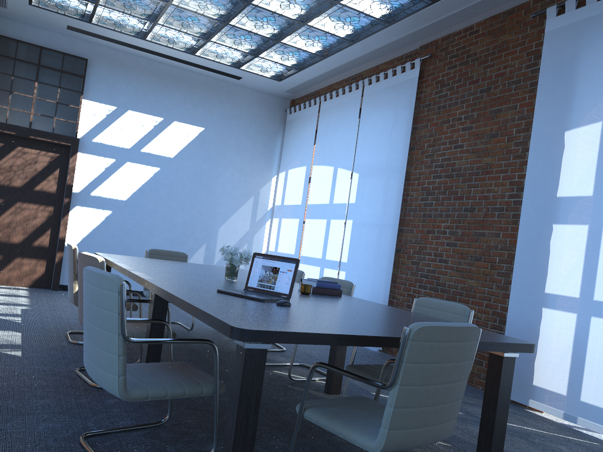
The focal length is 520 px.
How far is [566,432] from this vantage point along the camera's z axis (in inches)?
163

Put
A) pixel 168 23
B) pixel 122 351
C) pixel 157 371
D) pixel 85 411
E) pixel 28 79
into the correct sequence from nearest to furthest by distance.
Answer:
pixel 122 351, pixel 157 371, pixel 85 411, pixel 168 23, pixel 28 79

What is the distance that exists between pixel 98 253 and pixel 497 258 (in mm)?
4308

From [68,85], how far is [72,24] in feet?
3.08

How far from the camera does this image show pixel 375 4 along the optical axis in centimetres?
589

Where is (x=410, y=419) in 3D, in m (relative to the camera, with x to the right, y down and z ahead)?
(0.45, 0.72, 2.18)

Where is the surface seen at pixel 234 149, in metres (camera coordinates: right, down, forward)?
(-1.23, -1.78, 9.59)

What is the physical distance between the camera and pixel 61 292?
8151 mm

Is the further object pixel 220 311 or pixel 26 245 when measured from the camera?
pixel 26 245

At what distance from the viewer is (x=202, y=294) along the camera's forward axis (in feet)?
10.1

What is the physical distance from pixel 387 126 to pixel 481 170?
1837 mm

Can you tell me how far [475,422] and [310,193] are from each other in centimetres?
536

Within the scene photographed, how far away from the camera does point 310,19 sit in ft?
21.3

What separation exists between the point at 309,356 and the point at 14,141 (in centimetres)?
572

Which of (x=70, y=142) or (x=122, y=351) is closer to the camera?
(x=122, y=351)

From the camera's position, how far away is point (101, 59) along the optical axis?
8426 millimetres

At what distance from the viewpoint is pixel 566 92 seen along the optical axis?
15.6 feet

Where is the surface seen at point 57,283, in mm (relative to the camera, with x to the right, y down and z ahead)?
(-3849, 586, 8227)

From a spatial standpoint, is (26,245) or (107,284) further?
(26,245)

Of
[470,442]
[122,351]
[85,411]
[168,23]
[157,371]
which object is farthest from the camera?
[168,23]

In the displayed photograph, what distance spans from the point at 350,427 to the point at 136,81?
25.9ft

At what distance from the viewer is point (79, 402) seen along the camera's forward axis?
10.9 feet

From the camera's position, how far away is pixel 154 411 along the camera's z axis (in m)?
3.34
